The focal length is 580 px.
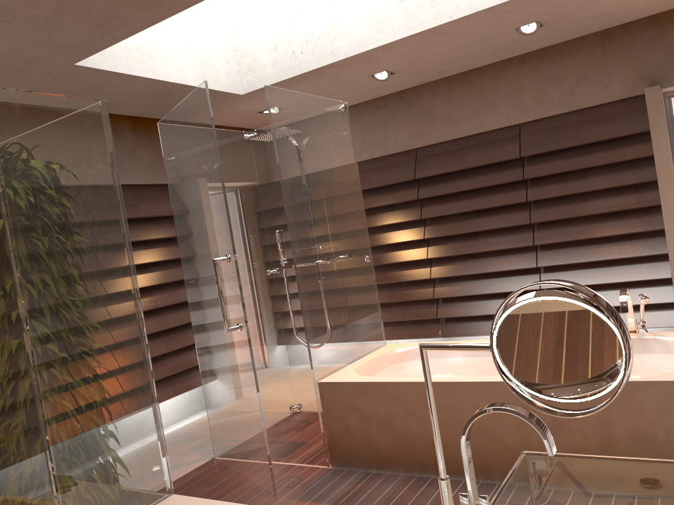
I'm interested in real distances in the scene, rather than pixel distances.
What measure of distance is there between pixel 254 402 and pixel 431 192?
2.97 metres

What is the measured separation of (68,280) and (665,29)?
4571 mm

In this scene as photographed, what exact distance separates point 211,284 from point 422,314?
2.74 meters

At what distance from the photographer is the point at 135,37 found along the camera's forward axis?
370cm

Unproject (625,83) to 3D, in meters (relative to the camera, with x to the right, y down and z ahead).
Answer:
(2.24, -1.31, 4.53)

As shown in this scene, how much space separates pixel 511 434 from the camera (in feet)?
9.03

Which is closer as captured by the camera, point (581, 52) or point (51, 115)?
point (51, 115)

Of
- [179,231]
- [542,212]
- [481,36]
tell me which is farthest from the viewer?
[542,212]

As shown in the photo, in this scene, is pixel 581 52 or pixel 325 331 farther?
pixel 581 52

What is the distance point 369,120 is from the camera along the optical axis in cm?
572

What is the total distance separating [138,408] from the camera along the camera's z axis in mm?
1697

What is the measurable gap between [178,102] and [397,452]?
9.89 ft

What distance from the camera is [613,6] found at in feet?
12.6

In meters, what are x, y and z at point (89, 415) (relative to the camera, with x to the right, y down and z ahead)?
(-0.66, 0.44, 1.56)

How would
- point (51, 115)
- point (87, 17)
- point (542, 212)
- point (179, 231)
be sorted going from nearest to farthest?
1. point (51, 115)
2. point (87, 17)
3. point (179, 231)
4. point (542, 212)

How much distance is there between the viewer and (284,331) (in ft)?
14.9

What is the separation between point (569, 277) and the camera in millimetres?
4871

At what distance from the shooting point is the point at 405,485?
2943 mm

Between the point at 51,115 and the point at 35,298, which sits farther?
the point at 51,115

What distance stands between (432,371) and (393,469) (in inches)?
24.5

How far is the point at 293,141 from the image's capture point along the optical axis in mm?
3433

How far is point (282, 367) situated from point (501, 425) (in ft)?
6.86

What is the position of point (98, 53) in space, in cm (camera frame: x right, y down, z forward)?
(-141, -118, 345)
